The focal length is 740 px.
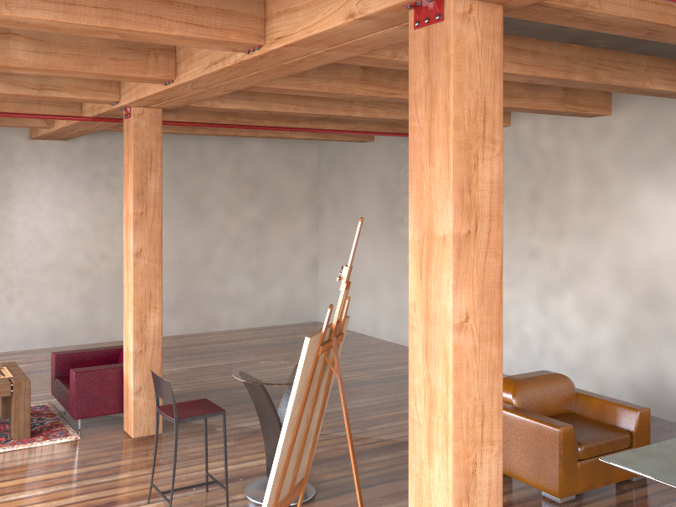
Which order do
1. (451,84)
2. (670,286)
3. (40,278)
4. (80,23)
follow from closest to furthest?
(451,84) → (80,23) → (670,286) → (40,278)

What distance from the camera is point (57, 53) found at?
494 cm

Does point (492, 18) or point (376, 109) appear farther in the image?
point (376, 109)

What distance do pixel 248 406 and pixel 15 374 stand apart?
239 centimetres

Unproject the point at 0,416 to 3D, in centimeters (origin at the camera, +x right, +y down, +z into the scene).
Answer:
(-341, 165, 749)

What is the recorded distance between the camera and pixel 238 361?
33.4ft

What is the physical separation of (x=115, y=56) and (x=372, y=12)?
257cm

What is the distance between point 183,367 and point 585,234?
527 centimetres

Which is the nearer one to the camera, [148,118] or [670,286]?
[148,118]

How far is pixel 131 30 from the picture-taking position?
3783 mm

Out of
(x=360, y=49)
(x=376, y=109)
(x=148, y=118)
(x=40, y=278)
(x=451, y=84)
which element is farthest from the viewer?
(x=40, y=278)

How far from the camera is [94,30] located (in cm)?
377

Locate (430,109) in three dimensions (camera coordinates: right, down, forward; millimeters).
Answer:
(395, -619, 3170)

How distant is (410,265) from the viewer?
3.34m

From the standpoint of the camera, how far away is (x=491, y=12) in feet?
10.3

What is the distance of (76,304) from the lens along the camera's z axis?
1114 cm

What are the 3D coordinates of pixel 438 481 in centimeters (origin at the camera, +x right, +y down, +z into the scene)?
(42, 96, 324)

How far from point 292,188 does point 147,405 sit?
21.7 ft

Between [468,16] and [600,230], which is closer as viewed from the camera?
[468,16]

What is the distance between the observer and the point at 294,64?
4614 millimetres

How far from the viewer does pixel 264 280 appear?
1283 centimetres

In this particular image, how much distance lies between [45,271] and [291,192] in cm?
432

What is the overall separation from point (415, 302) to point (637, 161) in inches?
215
